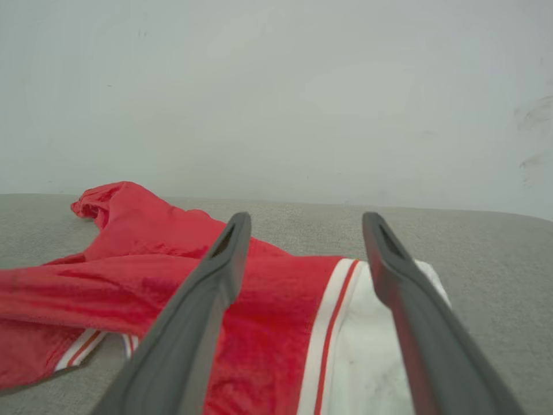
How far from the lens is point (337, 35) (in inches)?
18.67

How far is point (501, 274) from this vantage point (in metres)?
0.265

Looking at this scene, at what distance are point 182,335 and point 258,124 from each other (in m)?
0.552

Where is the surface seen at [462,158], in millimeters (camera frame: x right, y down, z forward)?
(369, -98, 519)

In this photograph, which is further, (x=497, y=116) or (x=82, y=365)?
(x=497, y=116)

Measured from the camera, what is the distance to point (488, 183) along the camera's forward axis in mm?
529

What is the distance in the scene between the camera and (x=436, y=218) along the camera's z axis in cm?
37.2

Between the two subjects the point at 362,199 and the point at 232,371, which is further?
the point at 362,199

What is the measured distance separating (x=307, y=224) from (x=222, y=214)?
12.3cm

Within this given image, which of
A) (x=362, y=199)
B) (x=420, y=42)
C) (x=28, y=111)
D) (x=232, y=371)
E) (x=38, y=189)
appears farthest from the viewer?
(x=38, y=189)

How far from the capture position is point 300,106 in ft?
1.788

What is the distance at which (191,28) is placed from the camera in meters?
0.523

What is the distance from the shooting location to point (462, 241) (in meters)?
0.317

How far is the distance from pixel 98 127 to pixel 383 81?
0.629m

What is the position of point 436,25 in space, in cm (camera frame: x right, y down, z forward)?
(26.7, -30.5, 43.3)

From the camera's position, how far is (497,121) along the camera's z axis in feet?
1.558

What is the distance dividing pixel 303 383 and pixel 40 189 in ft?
3.047

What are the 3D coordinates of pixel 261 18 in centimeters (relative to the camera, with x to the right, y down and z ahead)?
(-2.6, -33.4, 48.9)

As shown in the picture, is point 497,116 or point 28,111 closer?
point 497,116

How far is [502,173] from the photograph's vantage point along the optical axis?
513 mm

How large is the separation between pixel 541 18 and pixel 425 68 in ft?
0.625

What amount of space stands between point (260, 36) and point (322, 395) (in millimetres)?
543

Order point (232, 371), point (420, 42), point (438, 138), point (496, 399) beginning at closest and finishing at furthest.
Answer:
1. point (496, 399)
2. point (232, 371)
3. point (420, 42)
4. point (438, 138)
